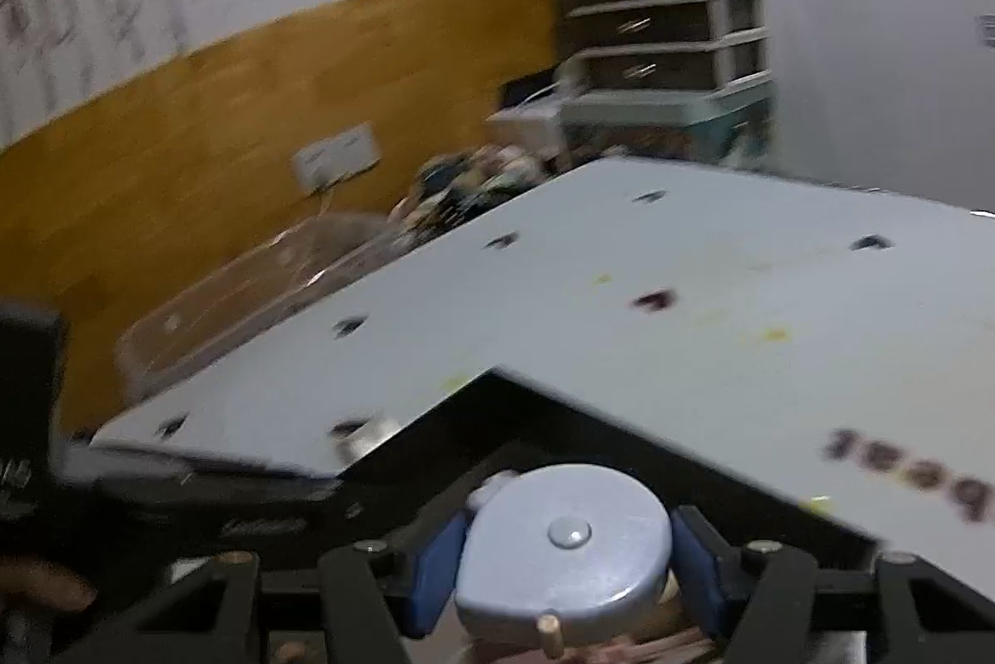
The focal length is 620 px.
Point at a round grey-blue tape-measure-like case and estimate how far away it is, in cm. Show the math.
Location: (569, 560)
Endpoints: (465, 539), (670, 582)
Span in the image = sqrt((670 - 465)^2 + (582 - 539)^2) = 209 px
Actual span ≈ 4.2 cm
Distance = focal length * actual span / span in the image = 620 * 4.2 / 209 = 12.5 cm
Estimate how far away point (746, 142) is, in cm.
113.4
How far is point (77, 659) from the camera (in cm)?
4.8
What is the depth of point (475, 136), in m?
1.33
